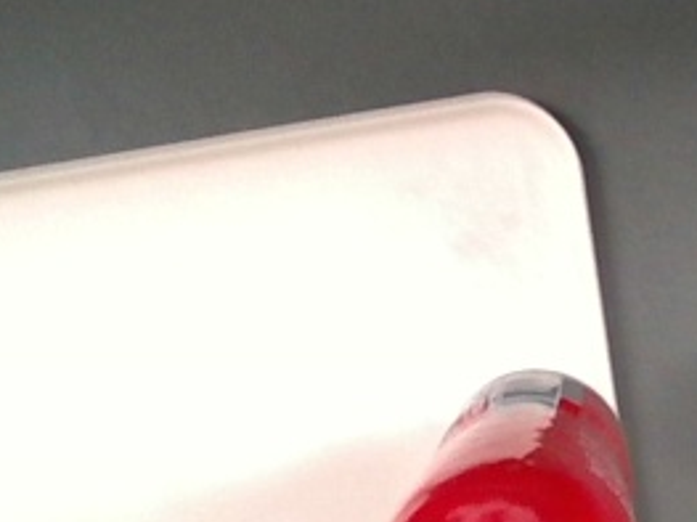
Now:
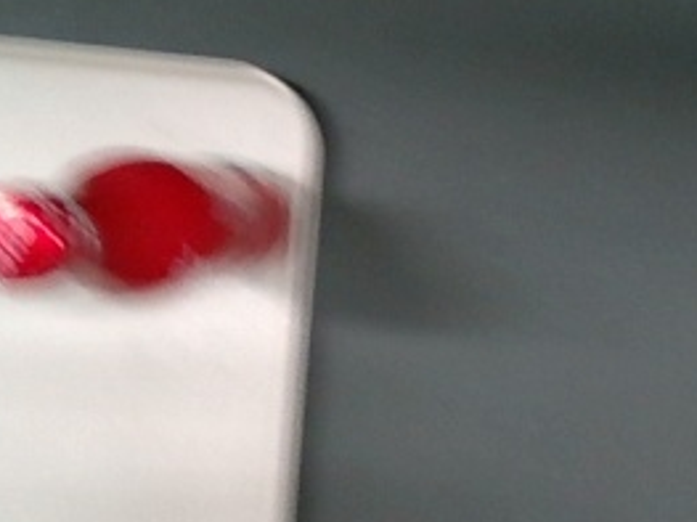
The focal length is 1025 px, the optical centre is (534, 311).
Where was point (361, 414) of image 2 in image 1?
[694, 437]
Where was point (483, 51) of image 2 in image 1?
out of view
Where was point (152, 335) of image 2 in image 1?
[451, 408]
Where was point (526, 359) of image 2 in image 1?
out of view
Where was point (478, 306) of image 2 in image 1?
out of view
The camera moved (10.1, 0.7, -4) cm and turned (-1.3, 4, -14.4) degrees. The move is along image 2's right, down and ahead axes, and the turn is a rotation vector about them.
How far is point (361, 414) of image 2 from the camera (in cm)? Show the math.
Same point in image 1: (694, 437)
Lens distortion: small
With the camera's turn undone = (694, 437) rotated by (1.3, -4, 14.4) degrees = (589, 439)
Parallax in x = 589 − 361 = 228 px
Pixels from centre = 589 − 534 = 55 px
Depth = (focal length × move right − pixels from centre × move ahead) / parallax = (1025 × 10.1 − 55 × (-4)) / 228 = (10352.5 − (-220)) / 228 = 10572.5 / 228 = 46.4 cm
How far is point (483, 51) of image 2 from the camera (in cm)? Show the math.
Same point in image 1: out of view, so can't triangulate
Estimated depth ≈ 44.5 cm
